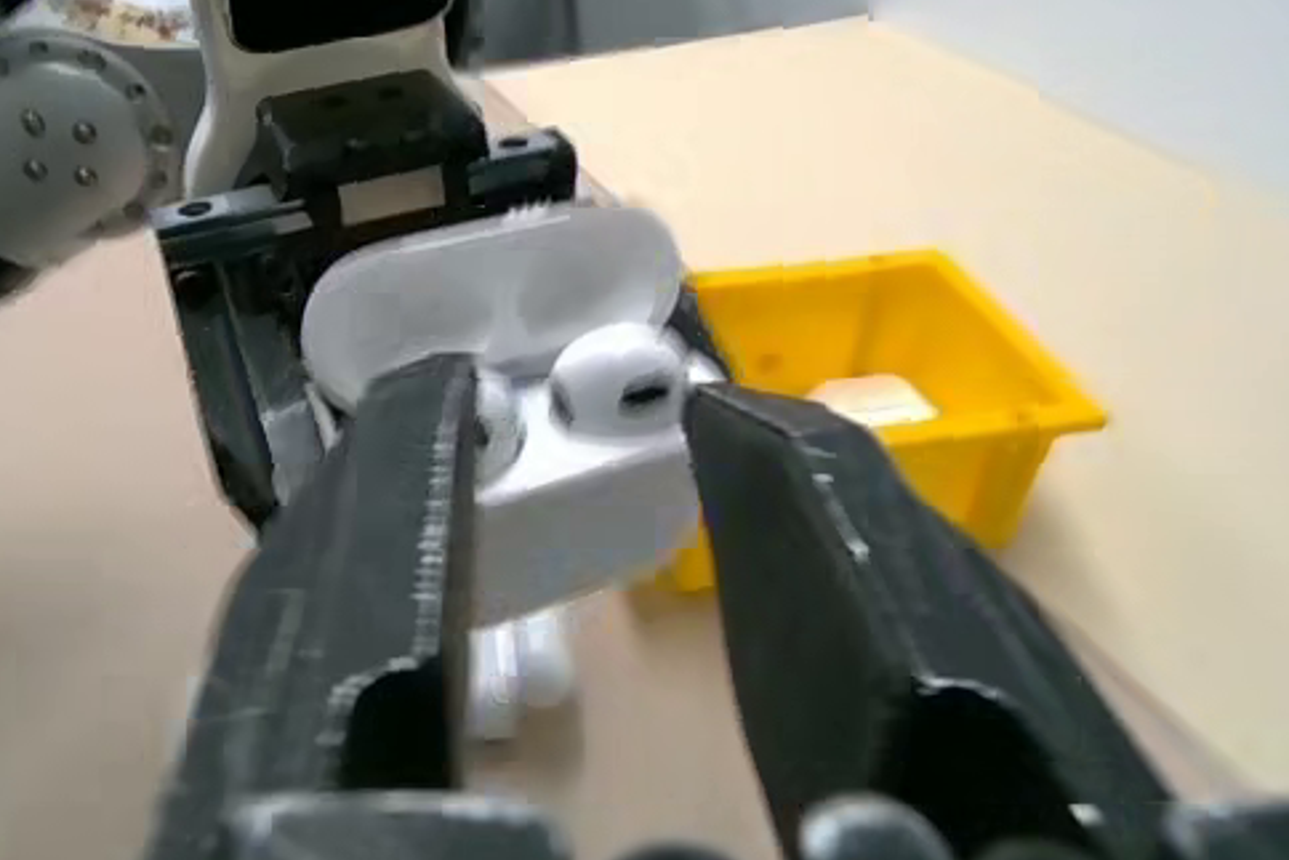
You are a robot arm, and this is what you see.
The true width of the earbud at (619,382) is 0.017 m.
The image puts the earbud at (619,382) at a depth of 0.130 m.
